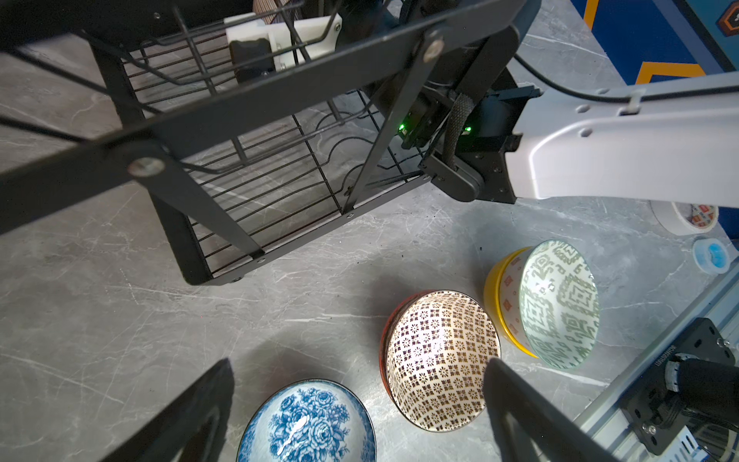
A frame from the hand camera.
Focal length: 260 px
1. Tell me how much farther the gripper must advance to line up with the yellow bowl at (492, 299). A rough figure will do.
Estimated 16 cm.
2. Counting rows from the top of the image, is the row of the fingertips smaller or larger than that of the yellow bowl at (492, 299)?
The row number is larger for the fingertips.
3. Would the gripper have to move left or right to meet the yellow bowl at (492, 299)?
Right, that's it.
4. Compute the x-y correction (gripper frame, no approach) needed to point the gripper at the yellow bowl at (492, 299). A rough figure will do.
Go 15 cm to the right and 11 cm down.
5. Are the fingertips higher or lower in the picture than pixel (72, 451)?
The fingertips are higher in the picture.
